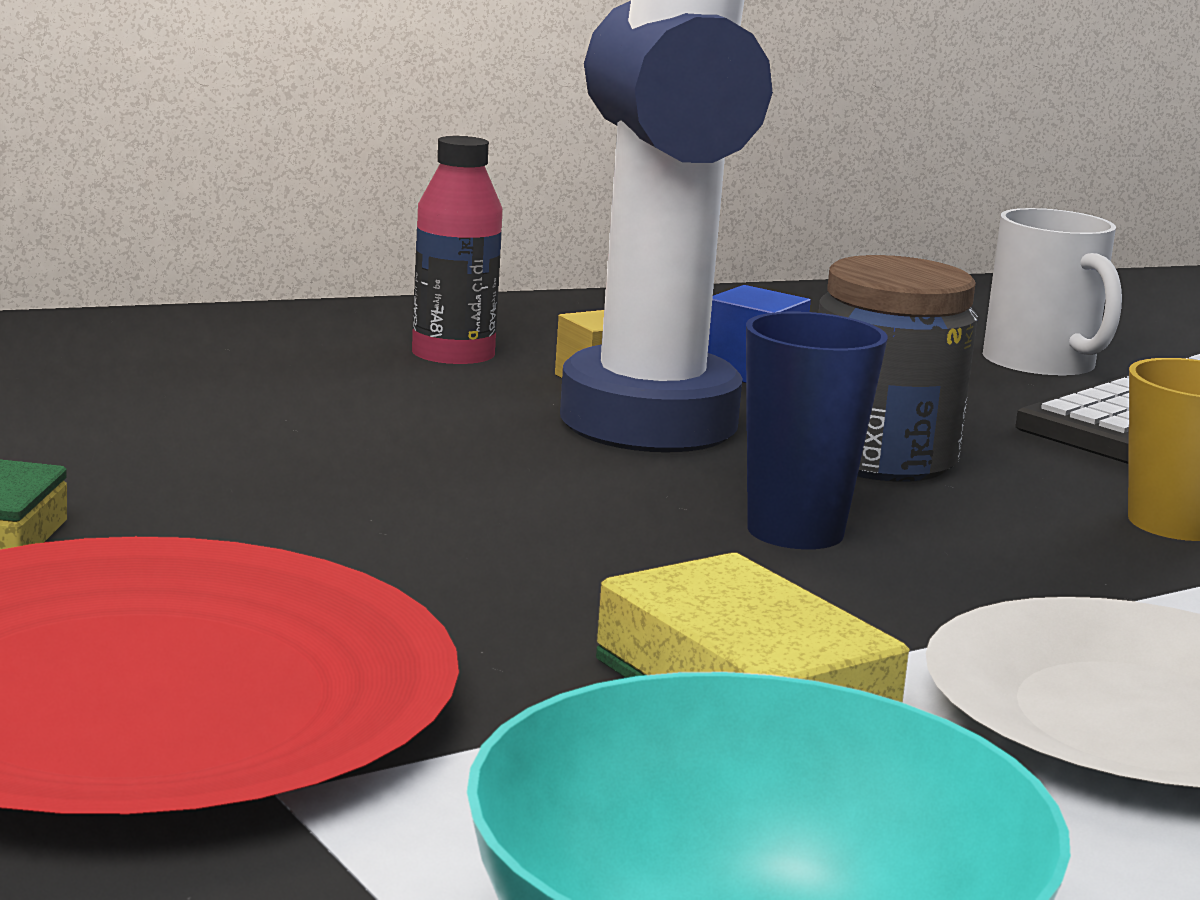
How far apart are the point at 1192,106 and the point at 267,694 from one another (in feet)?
3.457

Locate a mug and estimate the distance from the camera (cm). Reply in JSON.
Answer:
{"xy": [1052, 292], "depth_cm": 131.1}

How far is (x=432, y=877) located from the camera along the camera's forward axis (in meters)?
0.693

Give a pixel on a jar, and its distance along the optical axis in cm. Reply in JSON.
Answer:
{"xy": [912, 358], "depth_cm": 108.3}

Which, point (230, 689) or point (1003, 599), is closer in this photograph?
point (230, 689)

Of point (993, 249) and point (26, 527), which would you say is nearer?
point (26, 527)

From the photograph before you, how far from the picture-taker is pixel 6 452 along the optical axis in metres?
1.058

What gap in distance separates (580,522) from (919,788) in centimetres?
36.4

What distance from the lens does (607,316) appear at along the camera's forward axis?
114.2cm

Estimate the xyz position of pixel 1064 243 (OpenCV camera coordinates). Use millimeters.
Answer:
(287, -128, 1301)

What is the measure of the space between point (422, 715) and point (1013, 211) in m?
0.719

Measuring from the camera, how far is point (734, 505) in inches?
41.64

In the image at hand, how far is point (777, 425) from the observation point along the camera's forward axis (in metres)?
0.985

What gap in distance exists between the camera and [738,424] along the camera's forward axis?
1186 millimetres

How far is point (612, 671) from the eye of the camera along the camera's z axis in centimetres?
85.9

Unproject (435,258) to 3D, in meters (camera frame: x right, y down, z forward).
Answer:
(-0.097, -0.113, 1.243)

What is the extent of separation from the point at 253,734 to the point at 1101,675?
352 millimetres

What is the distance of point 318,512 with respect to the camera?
39.69 inches

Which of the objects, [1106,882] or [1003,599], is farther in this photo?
[1003,599]
